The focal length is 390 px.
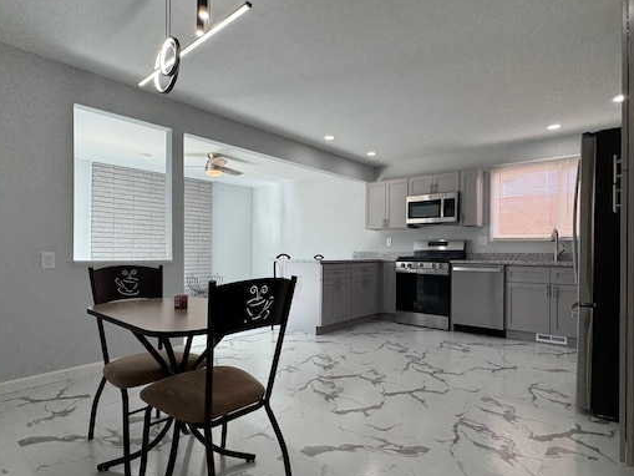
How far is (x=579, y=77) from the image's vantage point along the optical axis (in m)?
3.15

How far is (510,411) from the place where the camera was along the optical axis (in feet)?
8.02

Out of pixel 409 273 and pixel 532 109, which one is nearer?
pixel 532 109

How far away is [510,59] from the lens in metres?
2.91

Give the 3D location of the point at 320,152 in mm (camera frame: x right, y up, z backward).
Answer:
(57, 1188, -5512)

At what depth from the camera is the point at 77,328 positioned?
311 cm

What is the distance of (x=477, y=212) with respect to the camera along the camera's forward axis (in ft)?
16.7

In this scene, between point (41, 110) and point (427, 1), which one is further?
point (41, 110)

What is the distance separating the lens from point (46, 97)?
9.95 feet

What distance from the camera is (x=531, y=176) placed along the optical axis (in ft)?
16.2

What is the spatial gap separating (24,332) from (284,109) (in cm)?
293

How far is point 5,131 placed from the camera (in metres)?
2.83

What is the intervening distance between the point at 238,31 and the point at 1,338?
2679 mm

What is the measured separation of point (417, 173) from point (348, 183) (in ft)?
4.19

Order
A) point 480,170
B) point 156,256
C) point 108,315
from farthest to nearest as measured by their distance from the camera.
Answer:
point 156,256
point 480,170
point 108,315

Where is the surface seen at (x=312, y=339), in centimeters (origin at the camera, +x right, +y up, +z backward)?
(-6, -119, -450)

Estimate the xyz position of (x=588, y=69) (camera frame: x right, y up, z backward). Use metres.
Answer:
(2.09, 1.29, -3.01)

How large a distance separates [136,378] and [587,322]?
104 inches

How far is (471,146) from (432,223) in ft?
3.70

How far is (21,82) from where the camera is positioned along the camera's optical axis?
9.56 feet

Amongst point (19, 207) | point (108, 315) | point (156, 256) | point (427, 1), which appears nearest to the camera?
point (108, 315)

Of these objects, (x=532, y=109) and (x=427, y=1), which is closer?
(x=427, y=1)

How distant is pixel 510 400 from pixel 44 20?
3.94m
